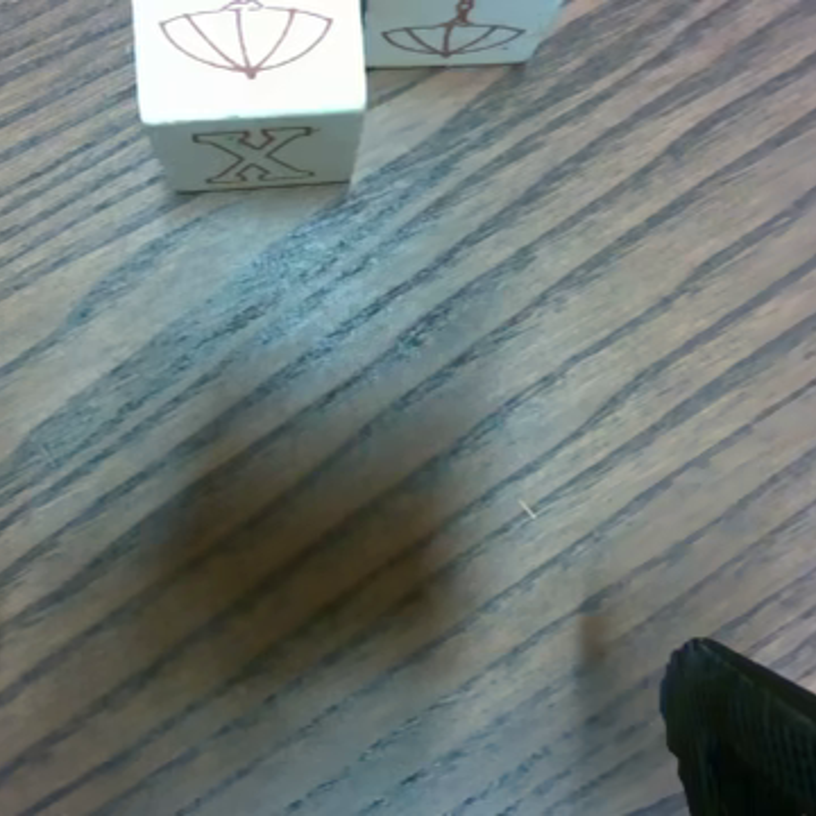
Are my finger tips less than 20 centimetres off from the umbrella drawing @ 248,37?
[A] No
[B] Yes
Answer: B
